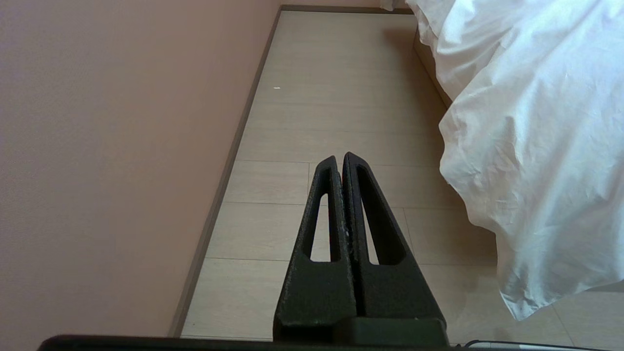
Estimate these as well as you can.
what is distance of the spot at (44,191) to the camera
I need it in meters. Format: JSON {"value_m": 0.335}
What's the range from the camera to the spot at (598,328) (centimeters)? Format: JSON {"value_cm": 72.2}
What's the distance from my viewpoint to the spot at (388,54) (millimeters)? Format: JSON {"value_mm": 1757}
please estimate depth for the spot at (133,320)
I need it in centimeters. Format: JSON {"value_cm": 51.7}
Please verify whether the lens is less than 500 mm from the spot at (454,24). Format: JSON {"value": false}
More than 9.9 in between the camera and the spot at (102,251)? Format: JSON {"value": true}
